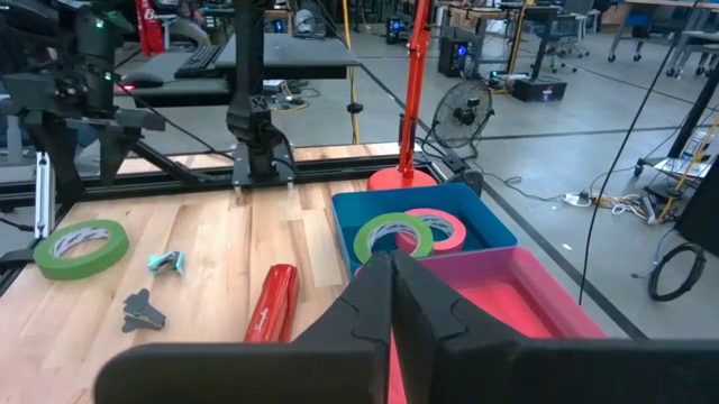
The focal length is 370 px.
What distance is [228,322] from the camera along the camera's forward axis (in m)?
0.47

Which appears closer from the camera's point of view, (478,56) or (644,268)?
(644,268)

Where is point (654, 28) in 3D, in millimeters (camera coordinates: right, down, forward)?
(4647, -2754, 5629)

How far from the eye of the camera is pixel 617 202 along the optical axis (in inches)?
94.66

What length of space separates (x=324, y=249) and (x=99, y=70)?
389mm

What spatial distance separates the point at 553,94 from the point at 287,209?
14.950 feet

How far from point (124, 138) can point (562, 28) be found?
19.352ft

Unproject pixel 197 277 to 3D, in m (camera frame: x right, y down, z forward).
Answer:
(-0.238, 0.109, 0.541)

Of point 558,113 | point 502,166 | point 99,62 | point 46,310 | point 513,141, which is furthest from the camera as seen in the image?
point 558,113

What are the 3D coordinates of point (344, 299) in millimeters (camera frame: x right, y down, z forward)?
(-2, 19, 73)

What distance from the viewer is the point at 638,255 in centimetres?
195.5

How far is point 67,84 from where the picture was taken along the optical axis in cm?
41.7

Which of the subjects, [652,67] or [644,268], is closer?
[644,268]

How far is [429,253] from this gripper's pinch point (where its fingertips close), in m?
0.44

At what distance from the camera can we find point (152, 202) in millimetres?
705

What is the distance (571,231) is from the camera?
2128mm

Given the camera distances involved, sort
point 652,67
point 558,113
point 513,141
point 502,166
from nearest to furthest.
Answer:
point 502,166, point 513,141, point 558,113, point 652,67

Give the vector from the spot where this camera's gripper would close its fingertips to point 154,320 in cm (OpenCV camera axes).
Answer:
(-26.3, 12.6, 34.3)

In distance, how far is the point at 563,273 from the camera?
5.961 ft

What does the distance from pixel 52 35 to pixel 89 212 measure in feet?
1.20

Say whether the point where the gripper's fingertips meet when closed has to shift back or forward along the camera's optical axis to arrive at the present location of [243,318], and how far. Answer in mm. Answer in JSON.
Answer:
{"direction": "forward", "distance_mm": 373}

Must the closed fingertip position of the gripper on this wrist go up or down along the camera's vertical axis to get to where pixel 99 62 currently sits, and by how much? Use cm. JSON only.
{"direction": "up", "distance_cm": 19.2}

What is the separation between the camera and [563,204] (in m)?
2.38

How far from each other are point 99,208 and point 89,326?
0.30m

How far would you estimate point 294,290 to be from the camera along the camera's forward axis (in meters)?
0.49

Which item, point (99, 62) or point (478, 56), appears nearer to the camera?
point (99, 62)

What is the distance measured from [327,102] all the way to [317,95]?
0.30 m
